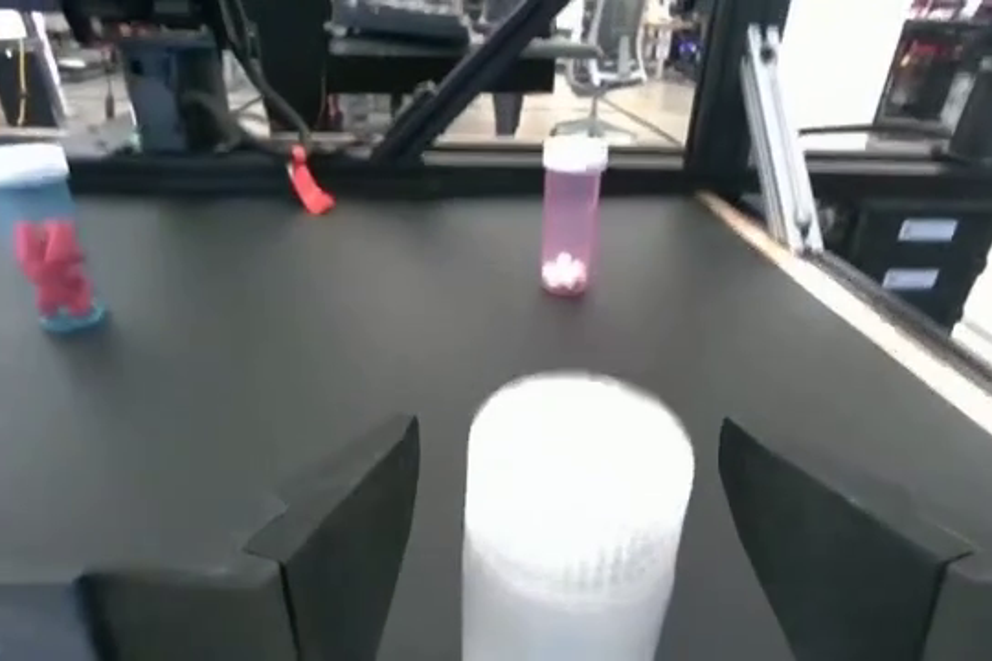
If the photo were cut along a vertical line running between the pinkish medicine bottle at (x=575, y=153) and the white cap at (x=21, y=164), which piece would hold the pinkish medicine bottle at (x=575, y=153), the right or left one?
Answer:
Right.
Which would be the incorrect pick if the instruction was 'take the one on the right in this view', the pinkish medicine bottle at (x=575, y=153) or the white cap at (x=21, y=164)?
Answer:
The white cap.
